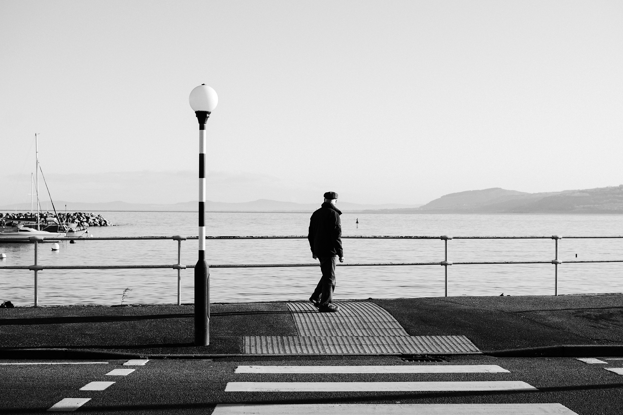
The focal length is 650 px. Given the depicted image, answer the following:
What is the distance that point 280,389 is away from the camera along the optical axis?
6191mm

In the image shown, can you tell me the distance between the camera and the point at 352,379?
21.8ft

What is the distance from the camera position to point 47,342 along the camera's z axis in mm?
8141

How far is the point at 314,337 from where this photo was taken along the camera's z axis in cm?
854

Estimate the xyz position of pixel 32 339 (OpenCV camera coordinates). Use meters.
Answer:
(-3.55, 1.68, 8.26)

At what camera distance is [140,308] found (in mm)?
10492

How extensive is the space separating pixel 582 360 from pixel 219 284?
762 inches

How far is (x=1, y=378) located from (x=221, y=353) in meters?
2.43

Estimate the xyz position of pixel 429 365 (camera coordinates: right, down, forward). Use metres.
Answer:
(1.36, 1.82, 7.43)

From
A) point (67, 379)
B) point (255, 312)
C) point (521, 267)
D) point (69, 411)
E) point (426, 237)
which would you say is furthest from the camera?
point (521, 267)

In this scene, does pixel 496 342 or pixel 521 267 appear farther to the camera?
pixel 521 267

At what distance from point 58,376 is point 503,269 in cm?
3090

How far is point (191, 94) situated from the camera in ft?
27.3

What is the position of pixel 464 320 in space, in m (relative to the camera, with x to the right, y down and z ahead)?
(2.23, 1.65, 9.43)

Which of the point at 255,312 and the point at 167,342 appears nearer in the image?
the point at 167,342

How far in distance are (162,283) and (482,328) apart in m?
19.8

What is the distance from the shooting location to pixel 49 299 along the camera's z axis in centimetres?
2164

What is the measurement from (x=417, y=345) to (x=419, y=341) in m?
0.21

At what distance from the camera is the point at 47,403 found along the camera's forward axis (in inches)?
222

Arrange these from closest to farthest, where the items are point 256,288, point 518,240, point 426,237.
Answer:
point 426,237, point 256,288, point 518,240

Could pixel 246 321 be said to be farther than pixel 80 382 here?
Yes

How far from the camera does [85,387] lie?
6.16 meters

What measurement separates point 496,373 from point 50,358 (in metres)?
5.18
